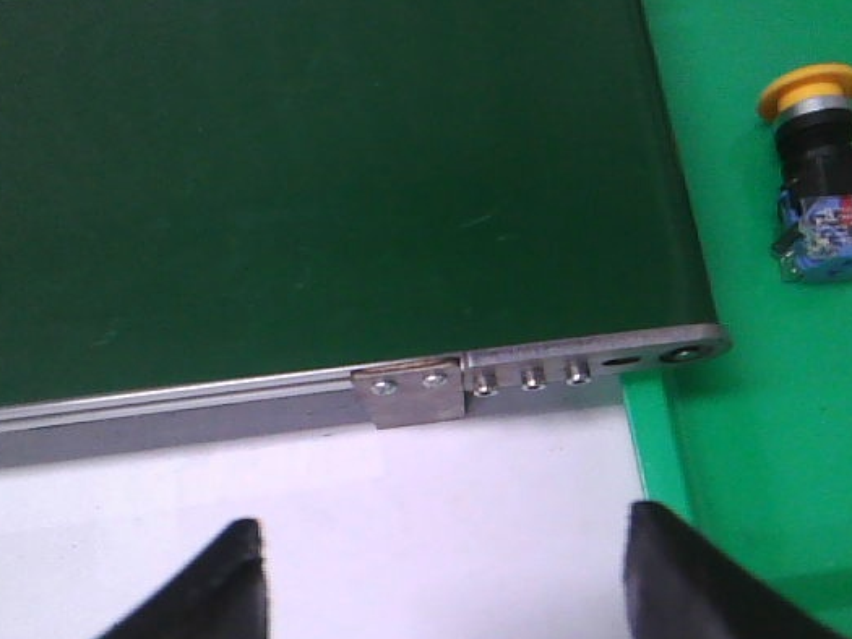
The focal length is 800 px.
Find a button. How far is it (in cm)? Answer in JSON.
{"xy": [831, 175], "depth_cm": 29.1}
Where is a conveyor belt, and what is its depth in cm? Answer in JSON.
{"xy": [283, 195], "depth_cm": 25.2}
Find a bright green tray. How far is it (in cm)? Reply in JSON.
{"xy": [768, 519], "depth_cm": 28.7}
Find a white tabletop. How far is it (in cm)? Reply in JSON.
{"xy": [443, 501], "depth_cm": 29.3}
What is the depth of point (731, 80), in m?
0.34
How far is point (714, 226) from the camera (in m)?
0.32
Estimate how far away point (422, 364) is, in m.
0.24
